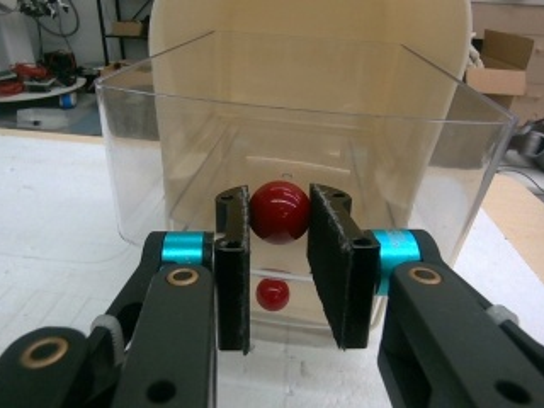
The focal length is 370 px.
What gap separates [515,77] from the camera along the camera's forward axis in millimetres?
1862

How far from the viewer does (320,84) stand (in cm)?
28.4

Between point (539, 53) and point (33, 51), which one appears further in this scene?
point (33, 51)

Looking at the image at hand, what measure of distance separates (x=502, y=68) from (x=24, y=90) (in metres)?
2.878

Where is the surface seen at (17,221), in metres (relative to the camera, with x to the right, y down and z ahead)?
(-0.226, 0.016, 0.309)

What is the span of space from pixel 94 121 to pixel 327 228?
2607 mm

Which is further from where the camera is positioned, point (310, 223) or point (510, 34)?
point (510, 34)

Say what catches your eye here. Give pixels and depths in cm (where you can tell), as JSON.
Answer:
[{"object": "transparent plastic drawer", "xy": [425, 160]}, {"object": "glossy red ball knob", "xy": [279, 211], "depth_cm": 10.8}]

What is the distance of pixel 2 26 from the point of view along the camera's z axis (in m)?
2.273

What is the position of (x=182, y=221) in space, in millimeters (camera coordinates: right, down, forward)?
(-35, 7, 144)

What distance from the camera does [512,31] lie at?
211.7 centimetres

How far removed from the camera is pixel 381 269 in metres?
0.082

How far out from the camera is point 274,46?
27.7 cm

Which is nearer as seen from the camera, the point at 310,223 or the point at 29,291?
the point at 310,223

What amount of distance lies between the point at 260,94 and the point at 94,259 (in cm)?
18.3

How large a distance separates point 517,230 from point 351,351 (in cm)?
27.4

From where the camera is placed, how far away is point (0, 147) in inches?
17.43

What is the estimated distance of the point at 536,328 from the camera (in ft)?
0.865
